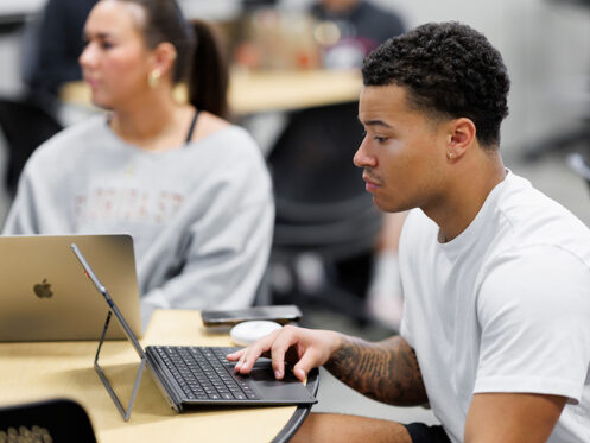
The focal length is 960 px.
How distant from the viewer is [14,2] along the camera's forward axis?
4.14m

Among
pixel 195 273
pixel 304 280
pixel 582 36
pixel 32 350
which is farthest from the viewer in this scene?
pixel 582 36

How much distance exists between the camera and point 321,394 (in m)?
2.93

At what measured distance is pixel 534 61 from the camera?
5906 millimetres

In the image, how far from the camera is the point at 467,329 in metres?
1.42

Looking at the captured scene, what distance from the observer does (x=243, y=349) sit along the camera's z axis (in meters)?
1.53

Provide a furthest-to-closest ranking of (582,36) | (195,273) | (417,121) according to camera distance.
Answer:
1. (582,36)
2. (195,273)
3. (417,121)

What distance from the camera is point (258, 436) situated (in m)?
1.29

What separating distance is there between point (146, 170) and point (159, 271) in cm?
23

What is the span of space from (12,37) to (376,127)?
3.21 m

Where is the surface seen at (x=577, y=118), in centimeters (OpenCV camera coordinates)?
(181, -66, 614)

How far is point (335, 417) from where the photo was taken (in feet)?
5.20

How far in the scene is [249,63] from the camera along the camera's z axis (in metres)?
4.26

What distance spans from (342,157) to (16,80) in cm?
184

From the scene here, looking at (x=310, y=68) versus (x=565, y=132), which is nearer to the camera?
(x=310, y=68)

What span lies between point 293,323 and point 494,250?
1.64ft

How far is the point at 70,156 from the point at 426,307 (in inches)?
41.9

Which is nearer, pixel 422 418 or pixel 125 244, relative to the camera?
pixel 125 244

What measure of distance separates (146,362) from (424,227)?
50 cm

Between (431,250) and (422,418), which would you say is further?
(422,418)

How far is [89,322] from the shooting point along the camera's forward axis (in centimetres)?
163

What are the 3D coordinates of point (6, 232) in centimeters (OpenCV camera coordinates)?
(-69, 3, 230)

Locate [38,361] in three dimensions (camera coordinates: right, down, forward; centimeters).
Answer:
(-42, 23, 159)
